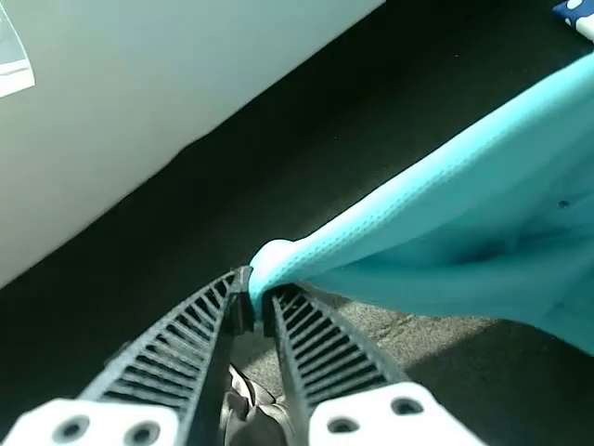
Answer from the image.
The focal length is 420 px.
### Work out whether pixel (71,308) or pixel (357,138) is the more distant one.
pixel (71,308)

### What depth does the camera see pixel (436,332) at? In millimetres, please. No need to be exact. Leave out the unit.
343

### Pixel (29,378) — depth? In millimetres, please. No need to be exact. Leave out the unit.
509

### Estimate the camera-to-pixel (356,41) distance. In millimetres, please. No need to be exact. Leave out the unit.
493

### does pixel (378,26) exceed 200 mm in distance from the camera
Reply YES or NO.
YES

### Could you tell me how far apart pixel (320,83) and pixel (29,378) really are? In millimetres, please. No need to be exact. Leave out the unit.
496

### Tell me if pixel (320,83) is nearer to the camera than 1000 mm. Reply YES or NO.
YES

